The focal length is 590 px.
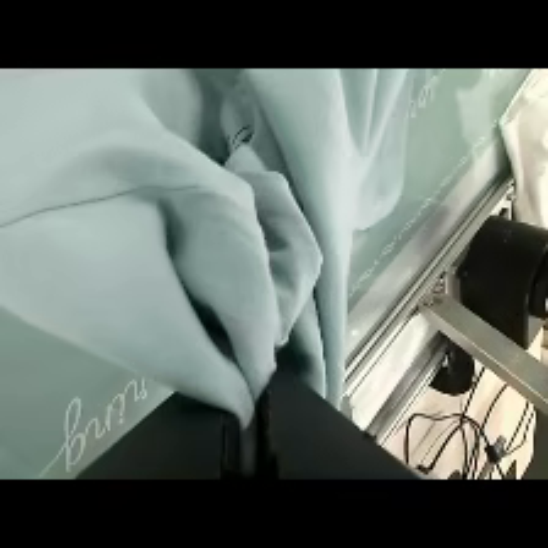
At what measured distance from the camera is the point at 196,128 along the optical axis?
12.13 inches

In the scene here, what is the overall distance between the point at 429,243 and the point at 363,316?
11.8 cm

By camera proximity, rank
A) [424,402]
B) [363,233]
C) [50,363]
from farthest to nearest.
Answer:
[424,402] → [363,233] → [50,363]

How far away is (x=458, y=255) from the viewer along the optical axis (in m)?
0.608

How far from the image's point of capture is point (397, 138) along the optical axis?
0.459 m

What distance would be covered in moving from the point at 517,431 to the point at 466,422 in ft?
1.191

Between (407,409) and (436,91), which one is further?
(407,409)

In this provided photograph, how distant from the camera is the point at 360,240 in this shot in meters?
0.482

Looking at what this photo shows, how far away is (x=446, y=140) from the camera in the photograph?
0.541 m

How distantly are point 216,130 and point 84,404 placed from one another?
165 millimetres

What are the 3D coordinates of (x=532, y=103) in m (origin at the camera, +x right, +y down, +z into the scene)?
(0.291, -0.189, 0.617)

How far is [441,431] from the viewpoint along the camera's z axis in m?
0.810

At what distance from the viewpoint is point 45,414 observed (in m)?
0.302

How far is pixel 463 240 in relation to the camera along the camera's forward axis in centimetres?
61.3

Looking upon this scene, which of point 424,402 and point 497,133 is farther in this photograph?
point 424,402

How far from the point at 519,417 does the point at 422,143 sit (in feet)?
2.745

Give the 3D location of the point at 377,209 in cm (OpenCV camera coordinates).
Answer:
(9.8, -6.0, 46.9)

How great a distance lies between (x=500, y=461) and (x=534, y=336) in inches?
21.95

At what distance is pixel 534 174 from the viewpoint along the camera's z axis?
658 mm

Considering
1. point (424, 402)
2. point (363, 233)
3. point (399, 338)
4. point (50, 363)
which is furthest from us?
point (424, 402)

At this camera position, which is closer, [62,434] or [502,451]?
[62,434]

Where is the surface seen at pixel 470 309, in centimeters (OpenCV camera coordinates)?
(23.2, 2.8, 63.1)

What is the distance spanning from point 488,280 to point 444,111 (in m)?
0.187
